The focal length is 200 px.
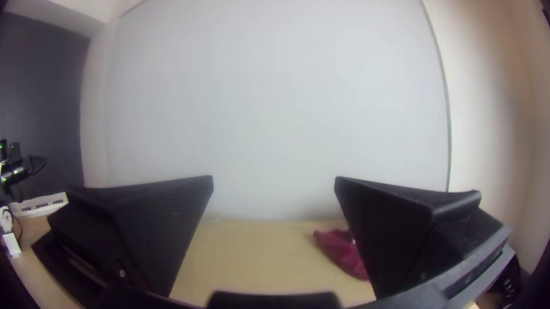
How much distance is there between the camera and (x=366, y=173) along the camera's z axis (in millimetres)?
626

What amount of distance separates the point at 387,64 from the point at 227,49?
624mm

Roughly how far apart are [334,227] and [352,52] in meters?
0.587

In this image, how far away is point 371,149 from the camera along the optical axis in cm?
62.4

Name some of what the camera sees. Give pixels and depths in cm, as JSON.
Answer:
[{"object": "red cloth", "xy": [341, 251], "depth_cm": 32.8}]

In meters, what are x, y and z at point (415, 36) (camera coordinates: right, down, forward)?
(0.562, -0.383, 0.576)

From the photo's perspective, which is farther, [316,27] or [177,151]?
[177,151]

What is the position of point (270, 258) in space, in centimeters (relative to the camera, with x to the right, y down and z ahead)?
(-1.2, 28.1, 36.9)

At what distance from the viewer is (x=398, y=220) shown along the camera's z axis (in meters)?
0.052

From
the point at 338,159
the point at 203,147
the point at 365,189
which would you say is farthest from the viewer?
the point at 203,147

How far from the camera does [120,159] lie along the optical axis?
88.2cm

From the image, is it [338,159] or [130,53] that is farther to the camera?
[130,53]

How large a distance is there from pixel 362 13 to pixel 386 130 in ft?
1.531

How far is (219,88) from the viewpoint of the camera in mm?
737

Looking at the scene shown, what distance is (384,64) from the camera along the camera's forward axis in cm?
61.1

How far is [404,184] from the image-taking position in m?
0.593

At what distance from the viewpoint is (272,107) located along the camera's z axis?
69.3 cm

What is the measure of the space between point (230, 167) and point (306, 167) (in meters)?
0.284
